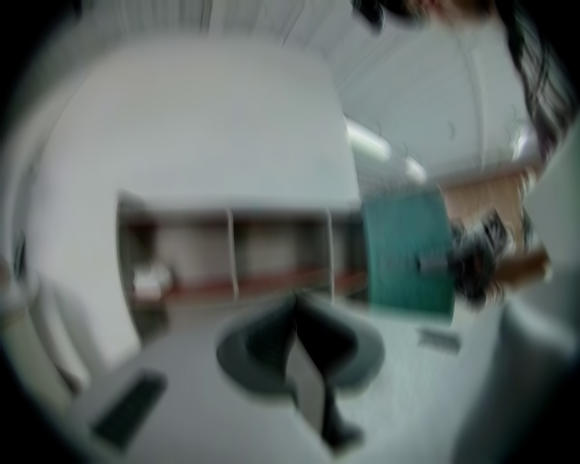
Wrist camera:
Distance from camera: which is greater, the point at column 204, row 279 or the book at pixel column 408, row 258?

The point at column 204, row 279.

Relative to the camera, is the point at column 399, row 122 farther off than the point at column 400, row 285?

Yes.

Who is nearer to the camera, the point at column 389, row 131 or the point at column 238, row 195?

The point at column 238, row 195.

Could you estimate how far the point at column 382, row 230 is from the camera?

8.5 in.

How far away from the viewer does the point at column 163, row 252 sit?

13.9 in.

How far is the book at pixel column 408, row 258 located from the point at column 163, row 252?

24.9 in.

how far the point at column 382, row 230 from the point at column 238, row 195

17.3 in.

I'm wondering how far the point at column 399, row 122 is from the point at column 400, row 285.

110.9 in.

